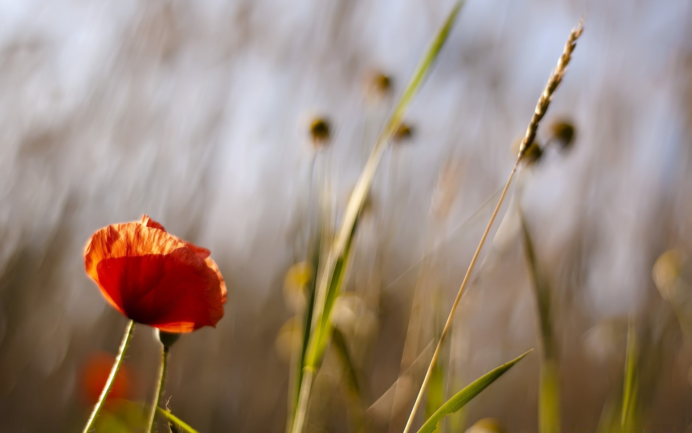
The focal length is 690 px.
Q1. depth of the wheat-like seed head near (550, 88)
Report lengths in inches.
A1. 10.4 in

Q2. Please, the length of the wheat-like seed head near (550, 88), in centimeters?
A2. 5.9 cm

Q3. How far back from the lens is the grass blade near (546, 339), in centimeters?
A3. 36.5 cm

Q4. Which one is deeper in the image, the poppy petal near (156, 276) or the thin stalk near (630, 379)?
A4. The thin stalk

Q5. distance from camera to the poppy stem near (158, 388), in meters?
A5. 0.265 m

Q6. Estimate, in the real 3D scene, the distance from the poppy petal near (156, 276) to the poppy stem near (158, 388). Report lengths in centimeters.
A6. 4.3 cm

